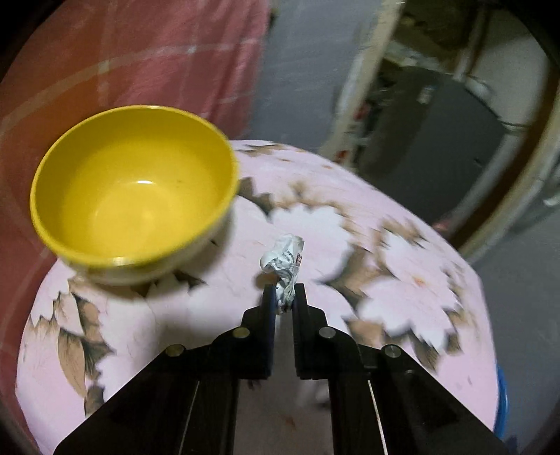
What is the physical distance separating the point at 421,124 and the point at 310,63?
62.2 centimetres

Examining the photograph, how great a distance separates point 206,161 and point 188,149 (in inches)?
0.86

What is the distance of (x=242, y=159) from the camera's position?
0.216 meters

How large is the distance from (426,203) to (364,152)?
0.580 metres

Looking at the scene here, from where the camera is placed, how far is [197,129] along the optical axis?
0.155 meters

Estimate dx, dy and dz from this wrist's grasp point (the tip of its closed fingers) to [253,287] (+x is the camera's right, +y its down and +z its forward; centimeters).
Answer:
(-1.9, 0.1, 1.5)

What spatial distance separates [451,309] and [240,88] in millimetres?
405

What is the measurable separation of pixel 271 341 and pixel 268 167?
0.574 ft

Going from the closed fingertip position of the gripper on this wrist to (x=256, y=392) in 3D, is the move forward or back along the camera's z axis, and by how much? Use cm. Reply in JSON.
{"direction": "back", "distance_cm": 3.0}

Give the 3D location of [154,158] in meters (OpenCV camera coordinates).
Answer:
(-0.109, -0.066, 0.154)

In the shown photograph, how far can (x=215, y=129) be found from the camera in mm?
158

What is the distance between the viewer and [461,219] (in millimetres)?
765

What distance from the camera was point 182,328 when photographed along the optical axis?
0.113 m

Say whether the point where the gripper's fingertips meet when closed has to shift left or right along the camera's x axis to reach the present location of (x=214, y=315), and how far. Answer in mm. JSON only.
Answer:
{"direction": "left", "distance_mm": 42}

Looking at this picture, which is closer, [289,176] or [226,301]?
[226,301]

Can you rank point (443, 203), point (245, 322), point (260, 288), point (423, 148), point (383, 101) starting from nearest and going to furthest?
point (245, 322) → point (260, 288) → point (423, 148) → point (443, 203) → point (383, 101)

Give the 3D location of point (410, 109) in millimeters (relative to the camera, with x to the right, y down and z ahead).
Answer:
(628, -615, 775)

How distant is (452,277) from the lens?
17.0 cm

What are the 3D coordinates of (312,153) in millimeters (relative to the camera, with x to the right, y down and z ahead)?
(38, -102, 253)

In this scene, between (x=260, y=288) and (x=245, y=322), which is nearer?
(x=245, y=322)

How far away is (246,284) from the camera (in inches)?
5.75

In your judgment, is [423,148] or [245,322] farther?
[423,148]

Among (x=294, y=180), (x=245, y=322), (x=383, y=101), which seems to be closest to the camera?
(x=245, y=322)

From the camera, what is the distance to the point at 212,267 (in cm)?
14.6

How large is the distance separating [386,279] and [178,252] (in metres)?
0.155

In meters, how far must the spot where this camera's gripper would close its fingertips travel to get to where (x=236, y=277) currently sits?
0.036

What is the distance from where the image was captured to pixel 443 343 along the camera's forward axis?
13.5 centimetres
